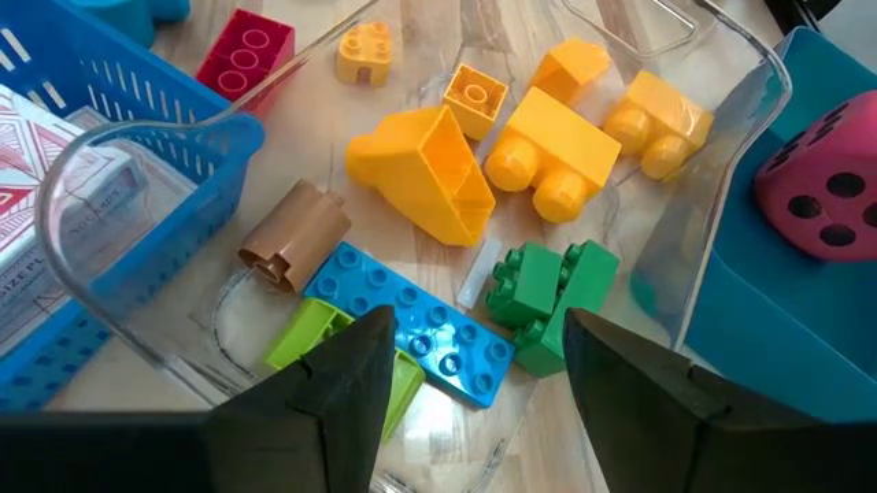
Query: To grasp the tan cylinder seen at <293, 240>, what opening width is needed? I need it in m. Answer in JSON.
Result: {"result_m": 0.029}
Query: Sanity check: how long is the tan cylinder seen at <293, 240> really? I need it in m. Answer in JSON.
Result: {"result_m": 0.045}
Query: which is nearer, the green brick seen at <589, 269> or the tan cylinder seen at <293, 240>
Answer in JSON.
Result: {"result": "tan cylinder"}
